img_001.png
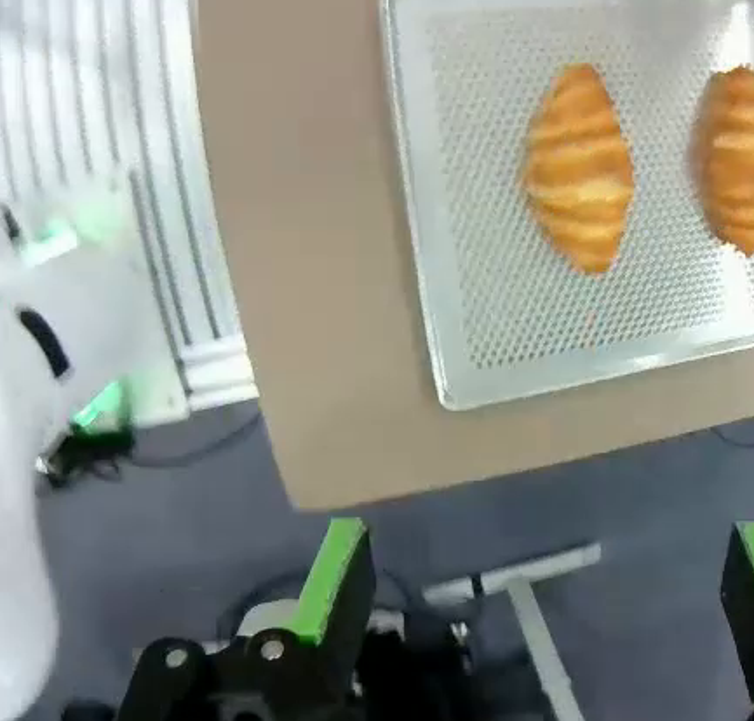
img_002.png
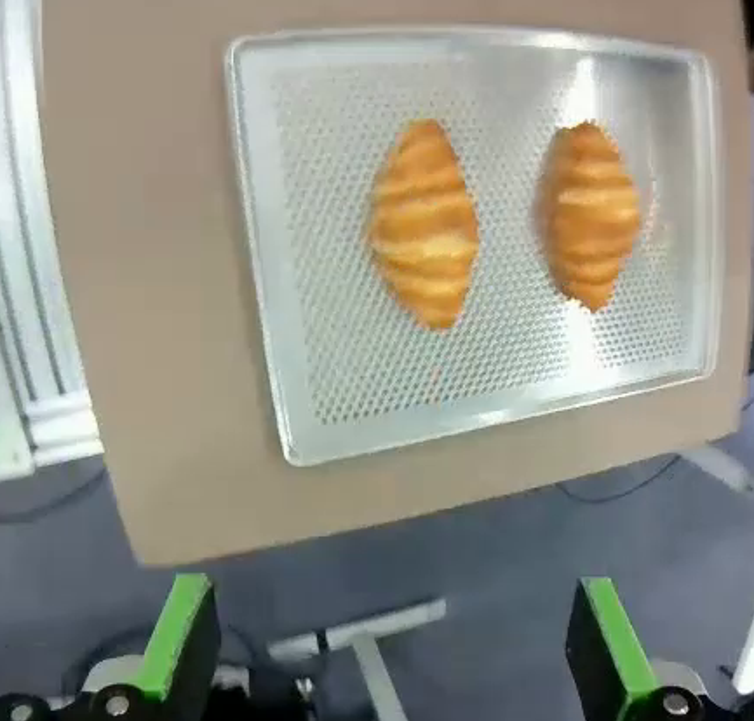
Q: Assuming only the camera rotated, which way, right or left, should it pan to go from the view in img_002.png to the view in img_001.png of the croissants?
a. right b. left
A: b
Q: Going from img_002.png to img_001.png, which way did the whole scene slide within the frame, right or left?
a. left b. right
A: b
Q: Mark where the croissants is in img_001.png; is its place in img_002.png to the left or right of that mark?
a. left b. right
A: a
